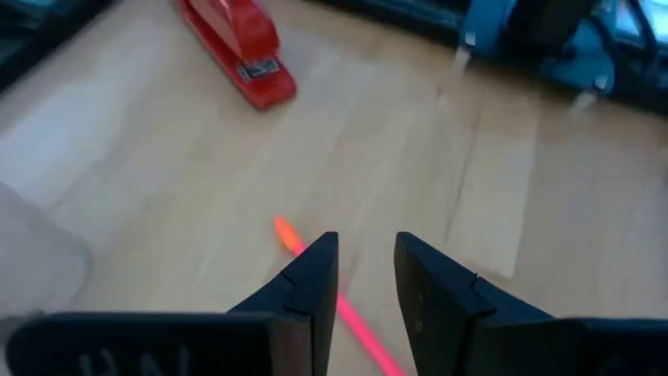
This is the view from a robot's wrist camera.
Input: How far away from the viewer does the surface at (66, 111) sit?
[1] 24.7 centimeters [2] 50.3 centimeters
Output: 1
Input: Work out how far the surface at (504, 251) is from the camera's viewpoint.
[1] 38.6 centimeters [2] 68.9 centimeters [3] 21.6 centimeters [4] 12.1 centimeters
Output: 3
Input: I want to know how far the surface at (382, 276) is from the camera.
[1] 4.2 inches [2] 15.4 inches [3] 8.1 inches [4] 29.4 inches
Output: 3
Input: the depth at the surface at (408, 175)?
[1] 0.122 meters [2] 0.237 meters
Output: 2
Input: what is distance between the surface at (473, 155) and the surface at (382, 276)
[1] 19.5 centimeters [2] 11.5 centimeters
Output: 2
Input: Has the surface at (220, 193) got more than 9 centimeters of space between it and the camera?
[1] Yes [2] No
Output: 1
